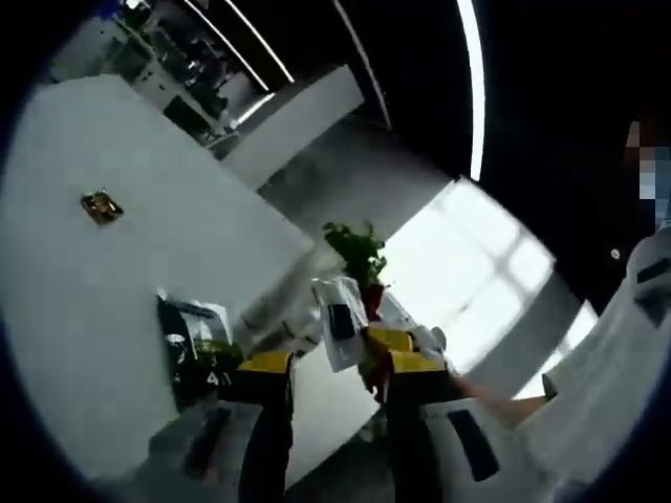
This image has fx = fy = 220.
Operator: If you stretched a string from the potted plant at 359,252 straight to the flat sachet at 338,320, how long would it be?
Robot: 90.6 centimeters
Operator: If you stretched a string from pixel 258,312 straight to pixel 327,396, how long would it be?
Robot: 20.9 centimeters
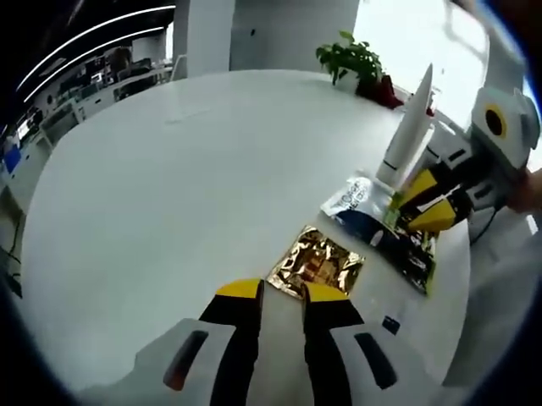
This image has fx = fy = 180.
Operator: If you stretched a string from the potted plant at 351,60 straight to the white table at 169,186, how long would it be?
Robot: 92.6 centimeters
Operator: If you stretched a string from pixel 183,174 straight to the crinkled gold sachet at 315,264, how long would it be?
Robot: 17.1 centimeters
